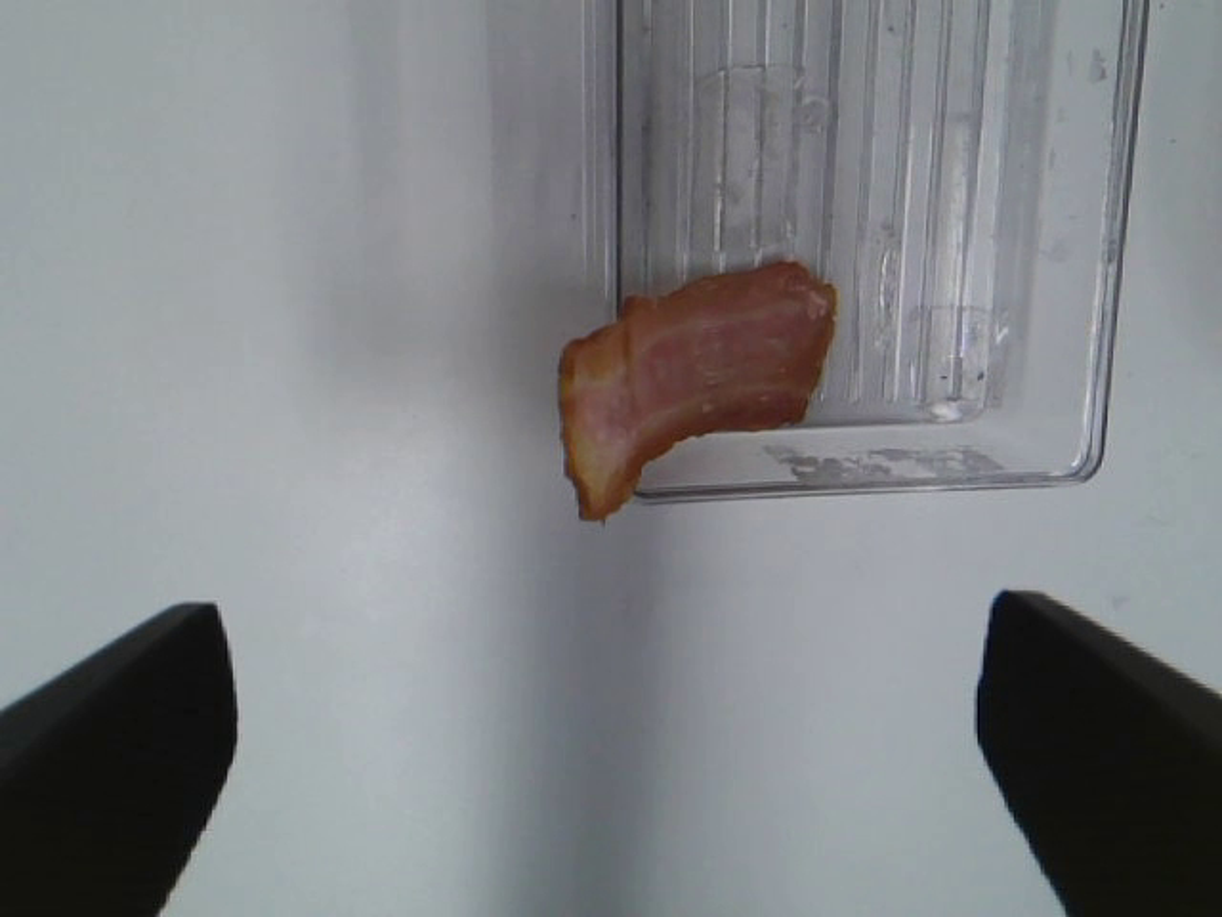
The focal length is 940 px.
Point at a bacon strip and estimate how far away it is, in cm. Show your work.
Position in the image: (695, 371)
Edge pixels: (655, 296), (721, 432)
Size in pixels = sqrt((721 - 655)**2 + (432 - 296)**2) = 151 px
True size ~ 4.7 cm
Depth = focal length * true size / size in pixels = 940 * 4.7 / 151 = 29.3 cm
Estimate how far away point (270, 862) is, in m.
0.293
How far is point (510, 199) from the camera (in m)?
0.268
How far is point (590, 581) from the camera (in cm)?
29.2
